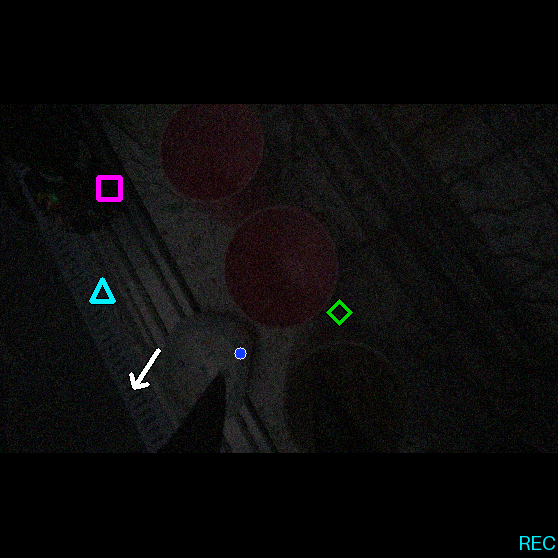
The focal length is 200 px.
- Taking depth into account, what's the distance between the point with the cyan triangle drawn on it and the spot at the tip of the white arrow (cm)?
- 12.2 cm
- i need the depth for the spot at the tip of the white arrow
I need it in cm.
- 24.1 cm
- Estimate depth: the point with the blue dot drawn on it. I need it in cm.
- 19.8 cm
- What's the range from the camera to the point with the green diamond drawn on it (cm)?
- 22.9 cm
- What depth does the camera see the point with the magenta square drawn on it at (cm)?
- 25.5 cm
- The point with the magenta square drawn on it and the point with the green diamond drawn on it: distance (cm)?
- 32.6 cm
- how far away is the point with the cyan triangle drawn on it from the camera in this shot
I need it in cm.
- 25.3 cm
